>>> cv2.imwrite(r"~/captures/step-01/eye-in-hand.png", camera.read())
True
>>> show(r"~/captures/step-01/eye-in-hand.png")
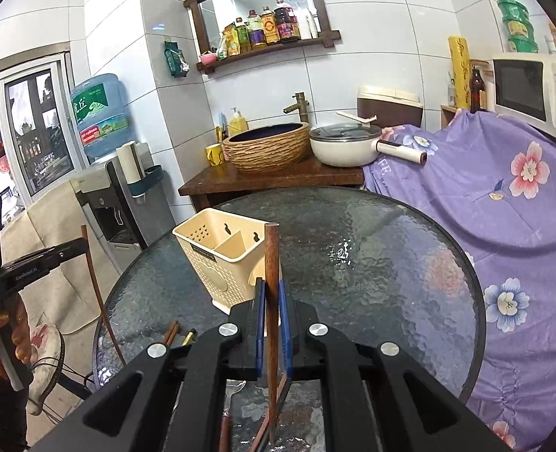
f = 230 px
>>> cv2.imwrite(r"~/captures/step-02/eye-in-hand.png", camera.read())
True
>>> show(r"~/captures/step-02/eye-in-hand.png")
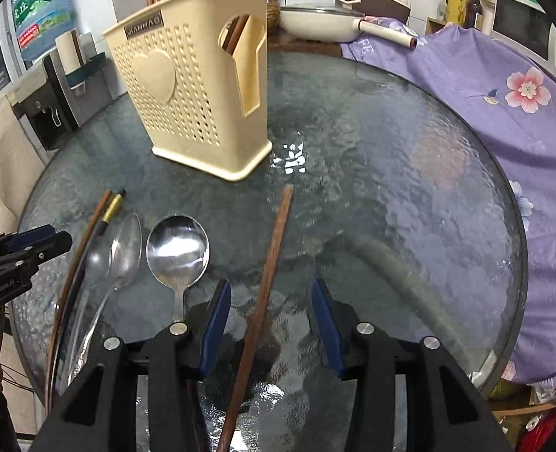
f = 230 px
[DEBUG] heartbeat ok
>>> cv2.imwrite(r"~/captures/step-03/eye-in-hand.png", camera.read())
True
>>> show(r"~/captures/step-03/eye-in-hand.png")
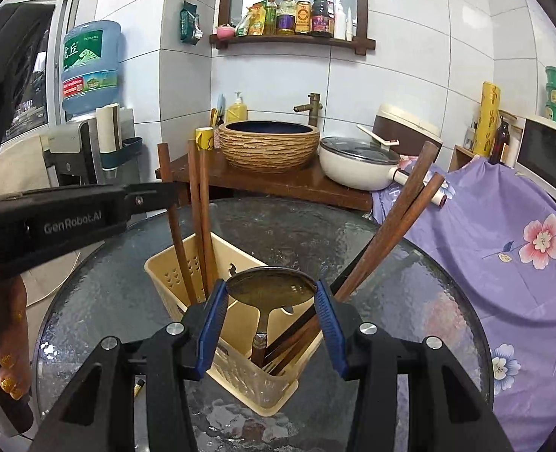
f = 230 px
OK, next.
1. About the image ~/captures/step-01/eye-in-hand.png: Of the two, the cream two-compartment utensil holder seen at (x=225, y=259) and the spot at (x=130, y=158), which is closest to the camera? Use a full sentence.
Comparing the cream two-compartment utensil holder seen at (x=225, y=259) and the spot at (x=130, y=158), the smaller distance from the camera belongs to the cream two-compartment utensil holder seen at (x=225, y=259).
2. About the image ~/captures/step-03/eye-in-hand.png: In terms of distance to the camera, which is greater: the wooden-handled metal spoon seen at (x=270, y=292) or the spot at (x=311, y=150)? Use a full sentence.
Ranking the wooden-handled metal spoon seen at (x=270, y=292) and the spot at (x=311, y=150) by depth, the farther comes out as the spot at (x=311, y=150).
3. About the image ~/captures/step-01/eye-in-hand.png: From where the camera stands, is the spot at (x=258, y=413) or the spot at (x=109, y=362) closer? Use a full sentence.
Of the spot at (x=258, y=413) and the spot at (x=109, y=362), nearest the camera position is the spot at (x=258, y=413).
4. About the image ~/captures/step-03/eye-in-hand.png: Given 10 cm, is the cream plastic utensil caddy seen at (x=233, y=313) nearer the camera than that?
Nope
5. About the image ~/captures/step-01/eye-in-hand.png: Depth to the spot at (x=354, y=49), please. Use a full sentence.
The spot at (x=354, y=49) lies at roughly 86.4 cm from the camera.
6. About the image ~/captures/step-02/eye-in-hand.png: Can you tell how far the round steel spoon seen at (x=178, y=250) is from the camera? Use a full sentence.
Relative to the camera, the round steel spoon seen at (x=178, y=250) sits at a depth of 13.8 cm.
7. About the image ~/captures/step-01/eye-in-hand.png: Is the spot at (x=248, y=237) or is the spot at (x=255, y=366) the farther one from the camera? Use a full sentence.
Between the spot at (x=248, y=237) and the spot at (x=255, y=366), the object deeper in the scene is the spot at (x=248, y=237).
